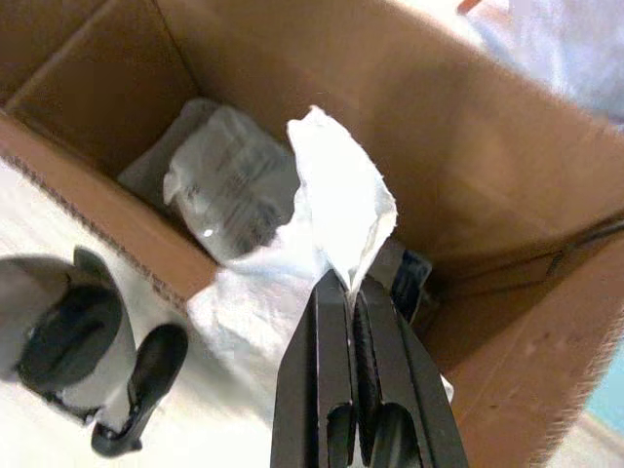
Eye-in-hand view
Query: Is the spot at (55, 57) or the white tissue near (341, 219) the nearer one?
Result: The white tissue near (341, 219).
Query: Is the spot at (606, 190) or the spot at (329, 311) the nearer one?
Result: The spot at (329, 311).
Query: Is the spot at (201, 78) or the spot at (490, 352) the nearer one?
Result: The spot at (490, 352).
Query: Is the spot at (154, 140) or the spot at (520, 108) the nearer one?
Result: The spot at (520, 108).
